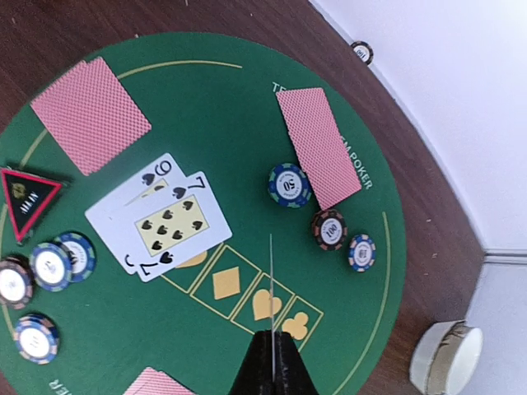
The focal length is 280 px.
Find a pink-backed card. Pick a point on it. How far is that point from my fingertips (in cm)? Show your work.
Where the fingertips would meet: at (272, 345), depth ≈ 9.2 cm
Pink-backed card: at (323, 155), depth ≈ 28.9 cm
Ahead = object depth - fingertip depth = 28.9 - 9.2 = 19.7 cm
Right of the fingertips ≈ 5.7 cm
Down from the fingertips ≈ -9.6 cm
Straight-line distance = √(ahead² + right² + down²) = √(19.7² + 5.7² + (-9.6)²) = 22.6 cm
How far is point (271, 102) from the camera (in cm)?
27.2
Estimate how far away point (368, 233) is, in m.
0.315
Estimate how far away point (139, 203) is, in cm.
21.1
